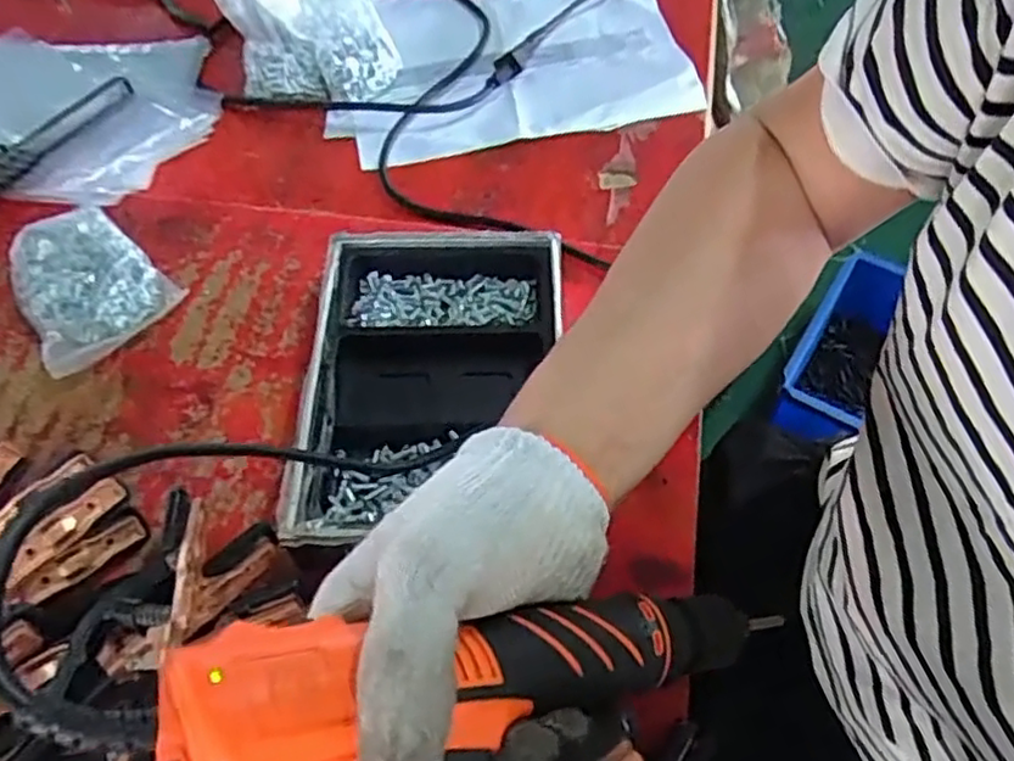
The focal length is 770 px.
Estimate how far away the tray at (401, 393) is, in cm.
49.1
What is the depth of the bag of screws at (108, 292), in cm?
53.1
